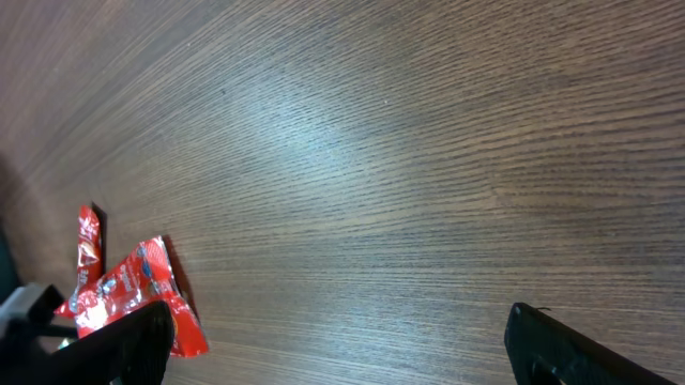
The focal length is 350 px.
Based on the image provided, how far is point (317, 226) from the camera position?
212mm

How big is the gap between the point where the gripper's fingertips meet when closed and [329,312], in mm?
135

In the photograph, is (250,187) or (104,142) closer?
(250,187)

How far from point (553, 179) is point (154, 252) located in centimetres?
31.4

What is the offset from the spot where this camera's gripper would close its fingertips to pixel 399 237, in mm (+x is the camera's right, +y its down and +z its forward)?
(32, -10, 89)

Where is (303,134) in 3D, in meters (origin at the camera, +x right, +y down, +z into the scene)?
(-0.021, -0.034, 0.202)

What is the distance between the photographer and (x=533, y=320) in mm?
82

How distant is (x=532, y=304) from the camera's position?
0.511 feet

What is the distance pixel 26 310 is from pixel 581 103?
516 millimetres

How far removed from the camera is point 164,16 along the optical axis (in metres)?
0.245

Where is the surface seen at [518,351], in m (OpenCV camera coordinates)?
(0.046, 0.041, 0.089)

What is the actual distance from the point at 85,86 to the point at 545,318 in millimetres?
400

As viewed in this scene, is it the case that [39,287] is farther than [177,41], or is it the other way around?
[39,287]

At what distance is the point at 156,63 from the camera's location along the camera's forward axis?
0.260 m

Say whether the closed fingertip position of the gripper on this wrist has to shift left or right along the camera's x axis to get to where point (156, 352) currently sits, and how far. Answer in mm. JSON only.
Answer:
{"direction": "left", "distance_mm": 46}

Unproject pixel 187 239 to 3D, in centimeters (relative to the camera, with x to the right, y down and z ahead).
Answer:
(-12.6, 4.0, 28.9)

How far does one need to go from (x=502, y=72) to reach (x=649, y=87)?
0.158 feet

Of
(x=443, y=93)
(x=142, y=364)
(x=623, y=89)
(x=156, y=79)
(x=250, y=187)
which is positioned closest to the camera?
(x=142, y=364)

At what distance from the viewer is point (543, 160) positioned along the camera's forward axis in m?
0.141

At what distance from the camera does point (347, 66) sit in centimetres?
17.8

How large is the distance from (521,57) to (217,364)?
32.3cm

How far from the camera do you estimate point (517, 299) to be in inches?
6.25

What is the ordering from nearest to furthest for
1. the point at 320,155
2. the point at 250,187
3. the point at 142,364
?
the point at 142,364 → the point at 320,155 → the point at 250,187

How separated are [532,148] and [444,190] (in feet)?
0.136

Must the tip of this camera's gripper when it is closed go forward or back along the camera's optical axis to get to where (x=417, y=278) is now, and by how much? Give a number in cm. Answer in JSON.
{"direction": "forward", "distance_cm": 8.9}

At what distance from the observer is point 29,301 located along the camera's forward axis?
381mm
